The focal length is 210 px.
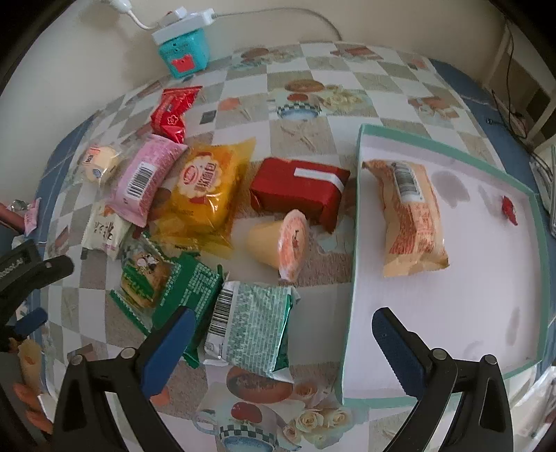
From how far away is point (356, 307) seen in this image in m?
0.149

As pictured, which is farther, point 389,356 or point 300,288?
point 300,288

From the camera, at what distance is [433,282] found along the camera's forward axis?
5.77 inches

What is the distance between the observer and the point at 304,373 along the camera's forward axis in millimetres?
141

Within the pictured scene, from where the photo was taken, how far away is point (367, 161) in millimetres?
157

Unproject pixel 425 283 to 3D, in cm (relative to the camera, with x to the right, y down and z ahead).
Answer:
(12.0, 3.2, 14.7)

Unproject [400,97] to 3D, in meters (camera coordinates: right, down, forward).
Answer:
(0.167, -0.208, 0.214)

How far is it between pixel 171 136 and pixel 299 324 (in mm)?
242

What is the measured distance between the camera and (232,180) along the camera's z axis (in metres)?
0.162

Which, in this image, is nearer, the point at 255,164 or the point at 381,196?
the point at 381,196

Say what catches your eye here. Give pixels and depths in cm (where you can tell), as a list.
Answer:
- green-rimmed white tray [354,243]
- orange packet [407,216]: 12.9 cm
- yellow bag [205,188]: 14.8 cm
- jelly cup [281,240]: 12.9 cm
- pink packet [146,174]: 17.3 cm
- small red candy [508,209]

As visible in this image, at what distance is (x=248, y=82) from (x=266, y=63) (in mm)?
70

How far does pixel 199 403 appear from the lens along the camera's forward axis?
13.8 centimetres

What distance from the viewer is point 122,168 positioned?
0.225 metres

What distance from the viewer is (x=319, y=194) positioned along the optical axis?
150mm

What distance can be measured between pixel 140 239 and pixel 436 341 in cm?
29.5

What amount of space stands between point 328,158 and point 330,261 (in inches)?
3.97

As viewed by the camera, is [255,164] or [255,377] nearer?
[255,377]
